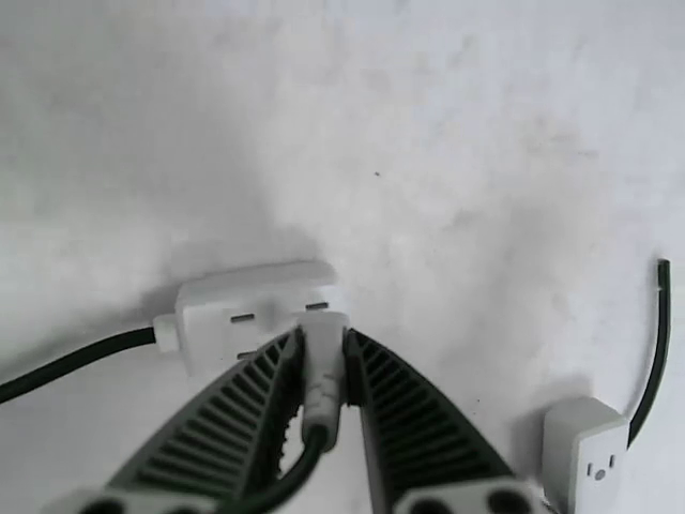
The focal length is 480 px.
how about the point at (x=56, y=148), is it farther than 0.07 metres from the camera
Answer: yes
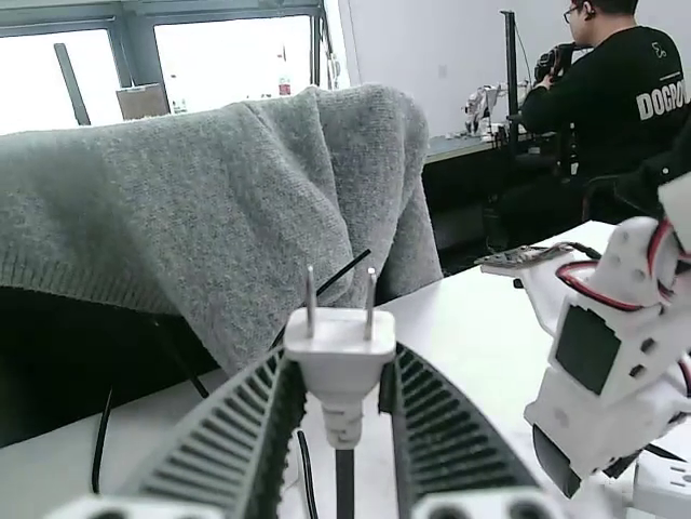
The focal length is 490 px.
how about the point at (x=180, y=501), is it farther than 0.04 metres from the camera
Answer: yes
